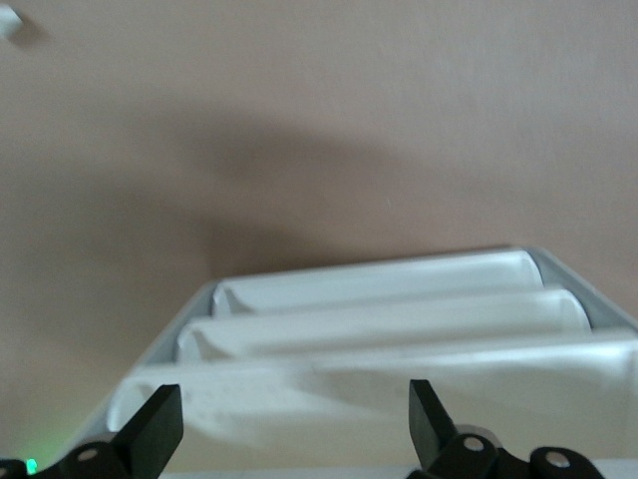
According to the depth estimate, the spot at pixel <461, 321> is 24.1 cm from the camera.
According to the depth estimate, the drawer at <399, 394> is 18.6 cm from the camera.
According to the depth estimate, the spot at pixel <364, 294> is 31.6 cm from the camera.
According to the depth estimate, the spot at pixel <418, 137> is 28.8 cm from the camera.
